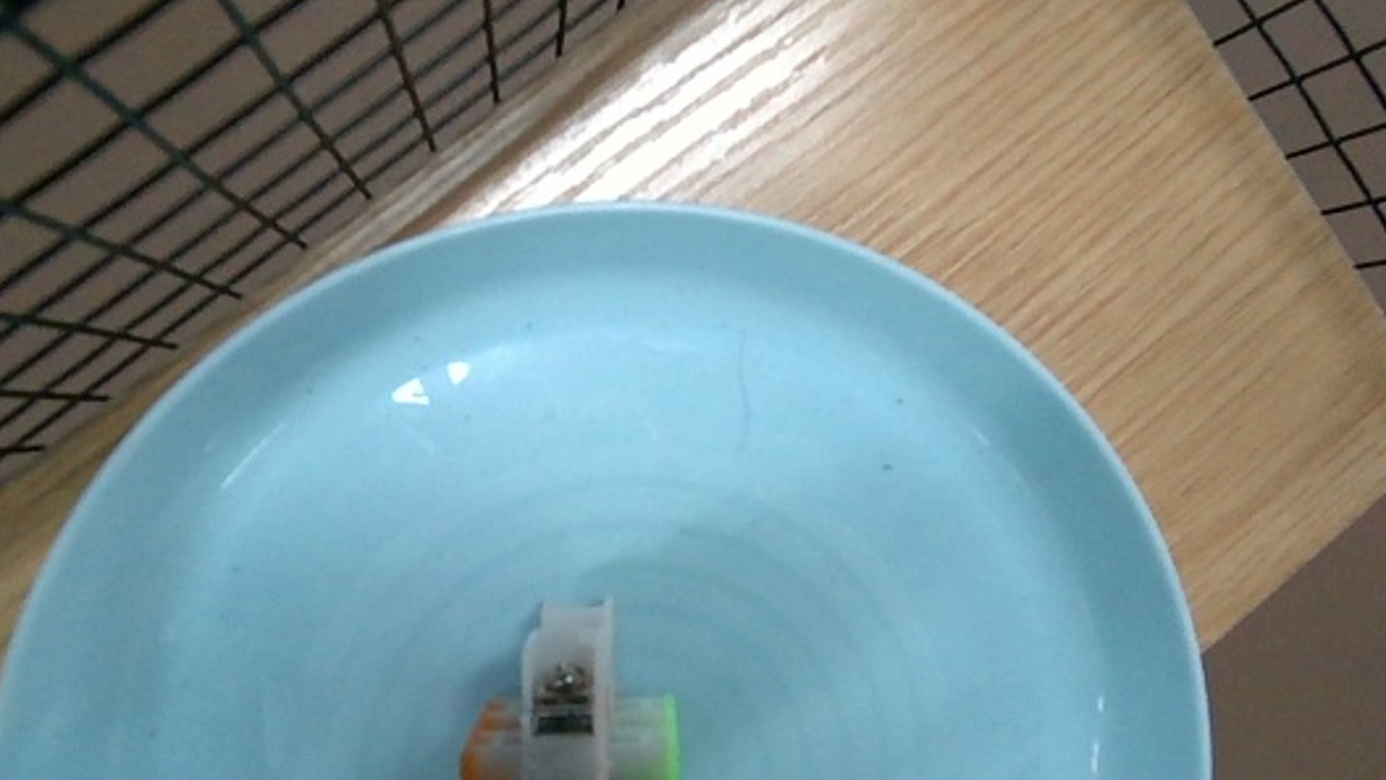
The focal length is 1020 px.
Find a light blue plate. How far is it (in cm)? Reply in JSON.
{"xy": [862, 537], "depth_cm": 17.4}
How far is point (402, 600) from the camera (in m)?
0.162
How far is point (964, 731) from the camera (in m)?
0.179
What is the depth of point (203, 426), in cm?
14.6
